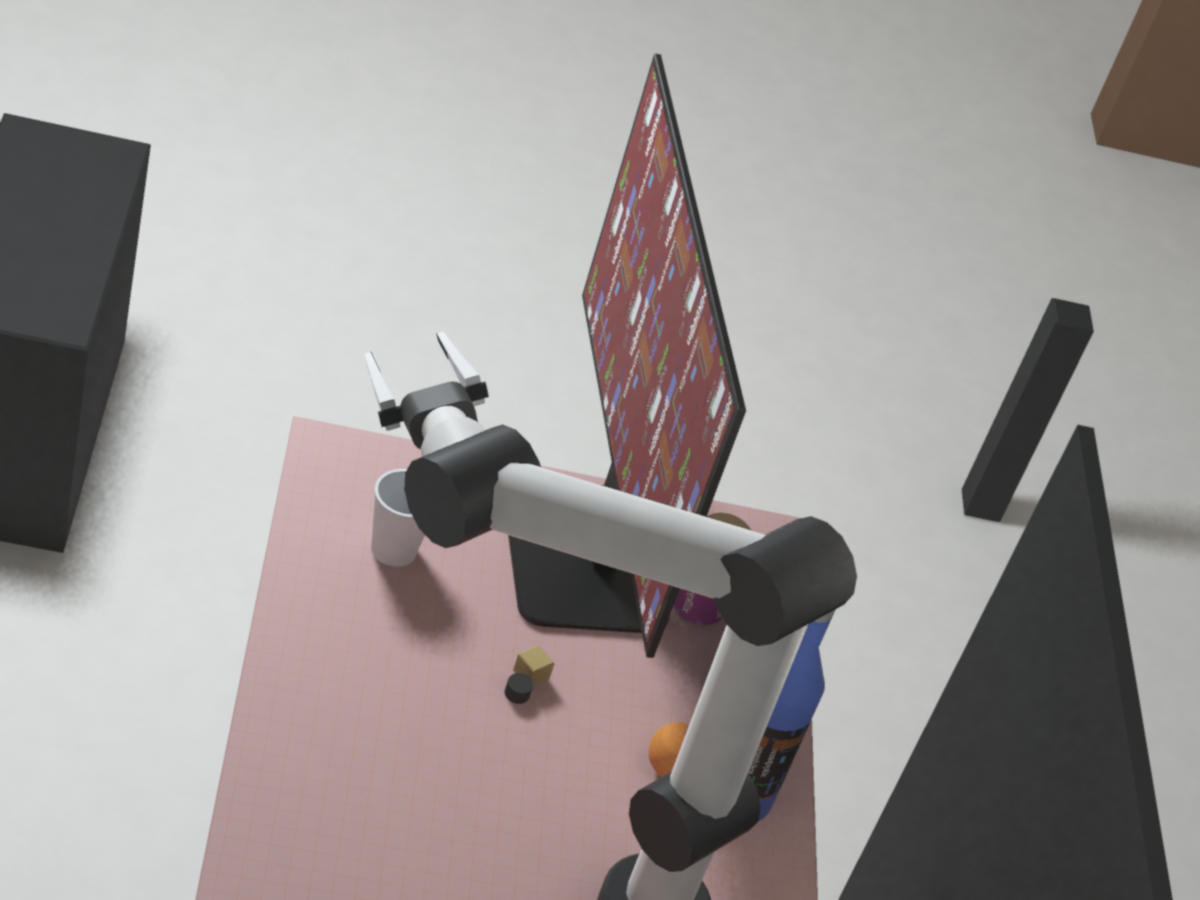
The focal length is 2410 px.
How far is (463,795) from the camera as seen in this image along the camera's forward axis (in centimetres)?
240.3

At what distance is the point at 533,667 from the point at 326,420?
5.318 ft

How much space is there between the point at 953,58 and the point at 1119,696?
317.9 centimetres

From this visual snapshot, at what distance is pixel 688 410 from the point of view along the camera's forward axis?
2.32m

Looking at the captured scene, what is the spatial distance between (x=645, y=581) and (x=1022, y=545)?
2.008ft

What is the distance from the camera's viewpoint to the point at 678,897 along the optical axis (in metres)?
2.27

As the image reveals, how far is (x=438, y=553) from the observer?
263.8 cm

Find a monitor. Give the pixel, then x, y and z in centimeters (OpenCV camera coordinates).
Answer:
(646, 377), at (4.8, -7.5, 247.5)

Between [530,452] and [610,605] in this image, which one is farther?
[610,605]

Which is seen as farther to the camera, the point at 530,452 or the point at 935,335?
the point at 935,335

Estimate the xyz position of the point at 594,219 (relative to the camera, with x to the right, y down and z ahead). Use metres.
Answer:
(-0.011, -0.445, 4.640)

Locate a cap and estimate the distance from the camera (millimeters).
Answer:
(518, 688), 2499 millimeters

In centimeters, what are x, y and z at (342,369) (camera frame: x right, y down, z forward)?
(-44.5, -13.9, 416.1)

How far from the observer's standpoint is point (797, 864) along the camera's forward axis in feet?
8.01

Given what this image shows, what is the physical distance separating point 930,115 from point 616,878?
3156 mm

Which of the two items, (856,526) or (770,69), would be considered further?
(770,69)

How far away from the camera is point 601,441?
4.18 m

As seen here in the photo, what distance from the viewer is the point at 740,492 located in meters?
4.17

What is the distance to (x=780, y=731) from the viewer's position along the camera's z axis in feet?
7.75
